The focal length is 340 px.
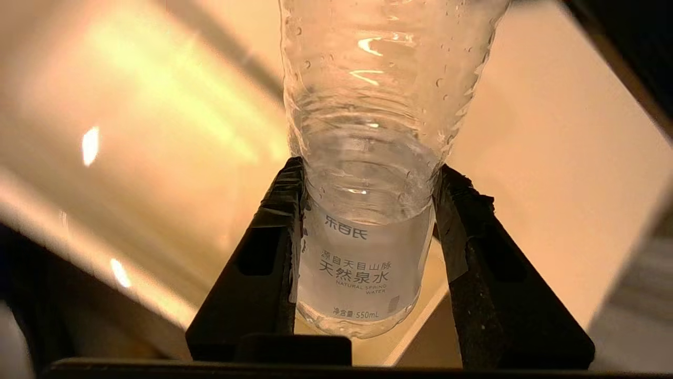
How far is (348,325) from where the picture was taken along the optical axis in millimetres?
142

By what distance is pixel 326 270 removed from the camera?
0.133 m

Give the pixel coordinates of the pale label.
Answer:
(357, 268)

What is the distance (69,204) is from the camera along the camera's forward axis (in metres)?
0.293
